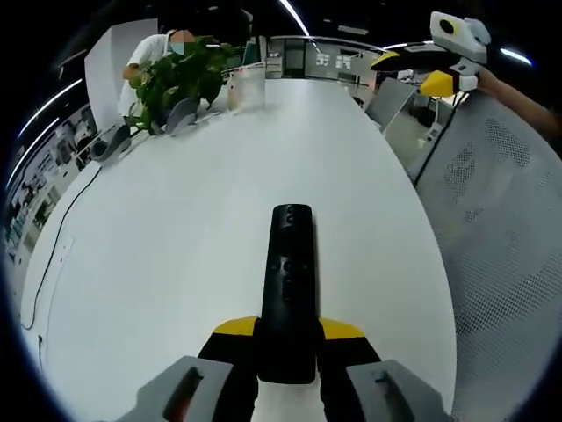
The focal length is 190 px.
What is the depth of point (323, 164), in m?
0.25
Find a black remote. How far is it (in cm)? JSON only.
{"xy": [287, 325], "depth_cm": 10.2}
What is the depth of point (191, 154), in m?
0.28
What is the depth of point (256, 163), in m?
0.25
